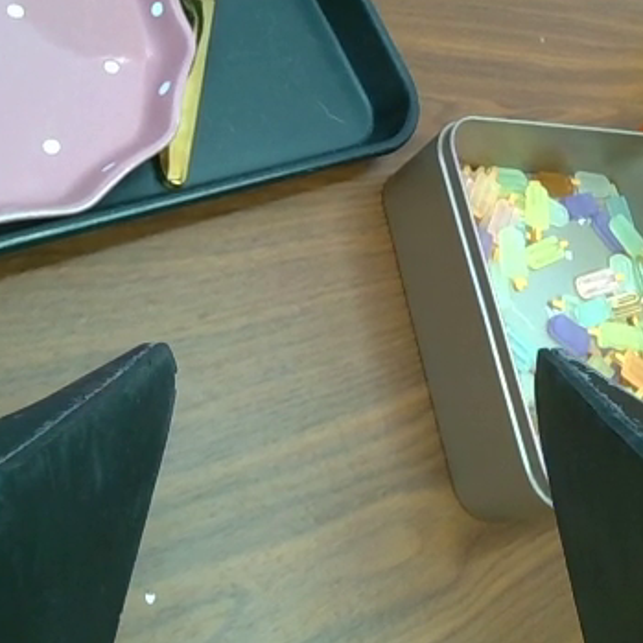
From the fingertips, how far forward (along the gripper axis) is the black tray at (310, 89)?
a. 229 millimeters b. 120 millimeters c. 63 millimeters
a.
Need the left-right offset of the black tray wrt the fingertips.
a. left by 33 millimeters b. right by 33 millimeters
a.
